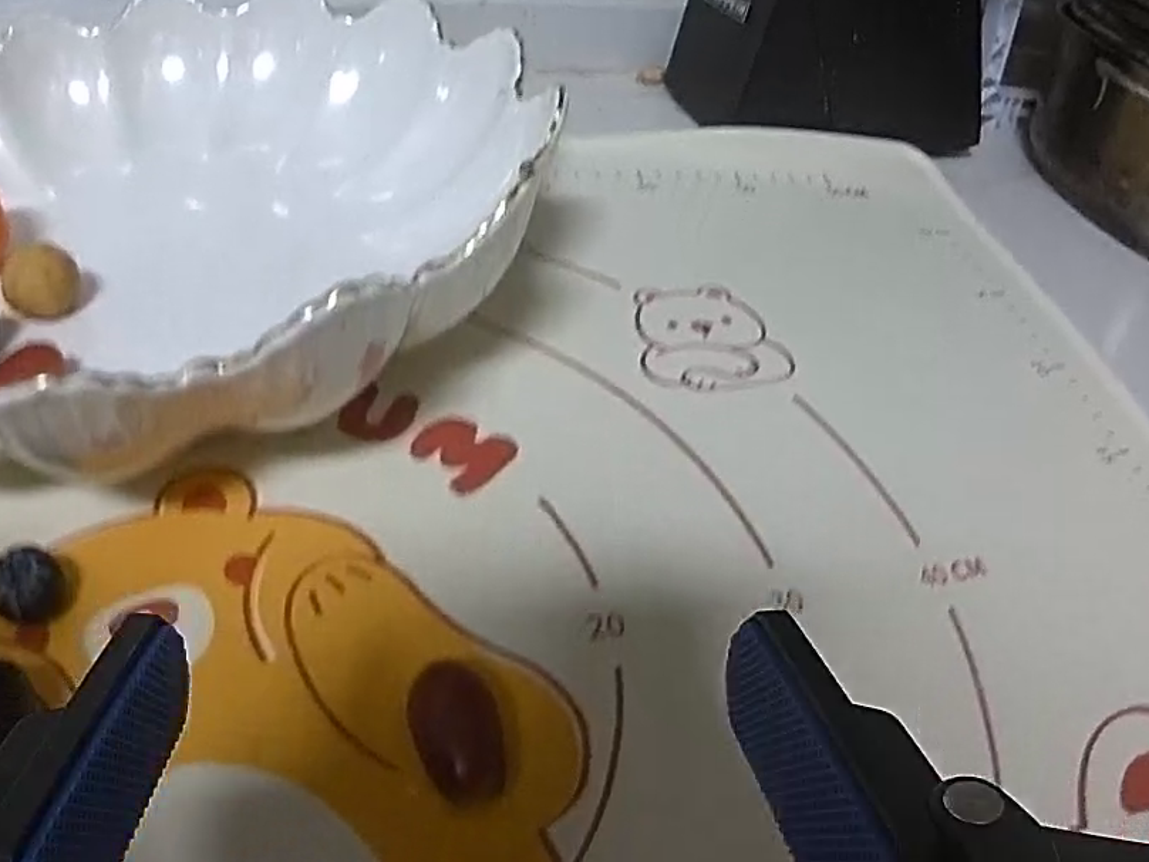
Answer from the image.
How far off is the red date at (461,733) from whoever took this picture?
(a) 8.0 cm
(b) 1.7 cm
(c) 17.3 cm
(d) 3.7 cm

c

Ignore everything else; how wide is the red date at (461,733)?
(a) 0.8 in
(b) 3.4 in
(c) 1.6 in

a

